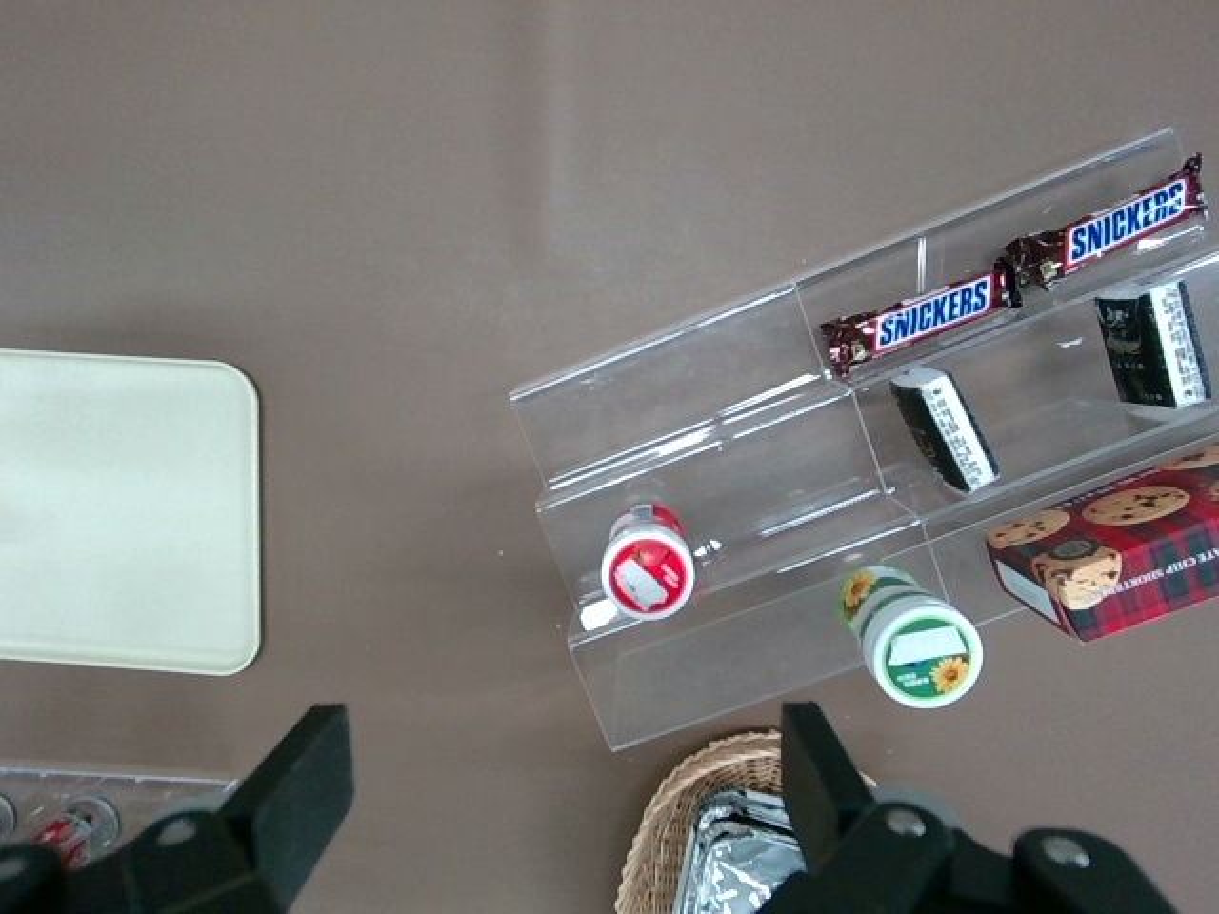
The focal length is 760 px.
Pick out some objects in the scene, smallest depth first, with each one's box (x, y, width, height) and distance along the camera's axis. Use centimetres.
- white jar with green lid: [840, 566, 143, 142]; 34.5 cm
- white bottle with red cap: [600, 503, 95, 118]; 39.3 cm
- chocolate candy bar: [889, 368, 109, 125]; 43.1 cm
- chocolate candy bar: [821, 259, 200, 118]; 48.2 cm
- silver foil package: [672, 788, 132, 126]; 53.9 cm
- clear plastic organizer: [510, 129, 709, 619]; 56.6 cm
- wicker basket: [615, 731, 166, 183]; 58.8 cm

